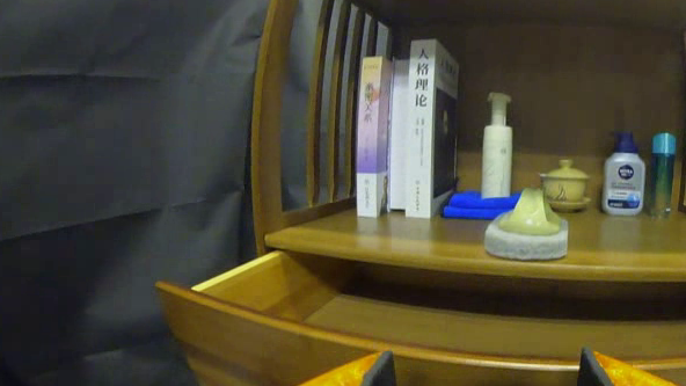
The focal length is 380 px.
Which is farther out, point column 504, row 33 or point column 490, row 218?
1: point column 490, row 218 2: point column 504, row 33
2

What depth would a depth sensor at the camera report for point column 330, row 218?
1: 107.2 cm 2: 49.3 cm
2

Please give distance of point column 504, row 33 from point column 402, row 135.
1: 17.6 cm 2: 30.6 cm
2

